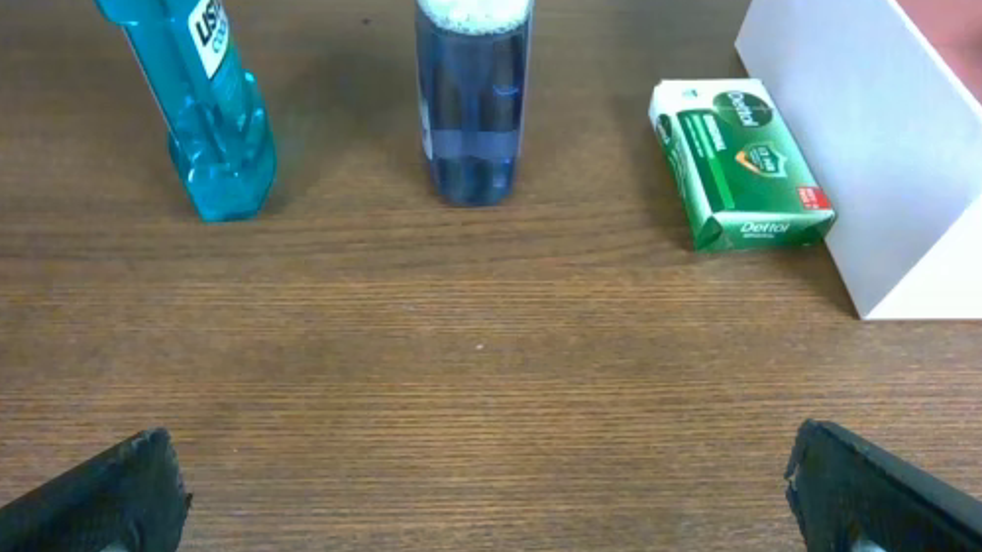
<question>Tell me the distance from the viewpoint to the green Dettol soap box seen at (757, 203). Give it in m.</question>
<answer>0.263 metres.</answer>
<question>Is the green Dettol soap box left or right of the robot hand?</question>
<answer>Right.</answer>
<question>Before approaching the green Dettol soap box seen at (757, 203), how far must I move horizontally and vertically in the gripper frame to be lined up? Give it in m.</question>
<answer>Right by 0.108 metres, down by 0.032 metres.</answer>
